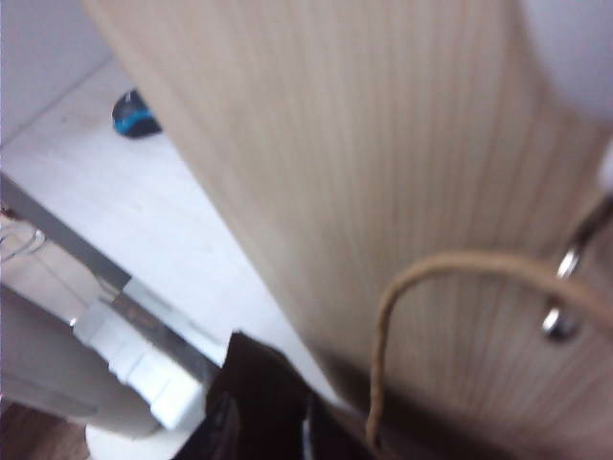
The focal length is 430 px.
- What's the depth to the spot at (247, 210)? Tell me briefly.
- It's roughly 114 mm from the lens.
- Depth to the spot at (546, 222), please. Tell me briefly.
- It's about 61 mm away.
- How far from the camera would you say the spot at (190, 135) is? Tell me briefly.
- 96 mm.
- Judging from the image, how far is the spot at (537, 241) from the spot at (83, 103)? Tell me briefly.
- It's about 589 mm.
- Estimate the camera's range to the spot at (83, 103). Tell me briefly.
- Maybe 538 mm.
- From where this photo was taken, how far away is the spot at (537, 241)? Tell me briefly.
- It's 65 mm away.
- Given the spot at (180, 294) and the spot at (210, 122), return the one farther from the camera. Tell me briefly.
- That would be the spot at (180, 294).
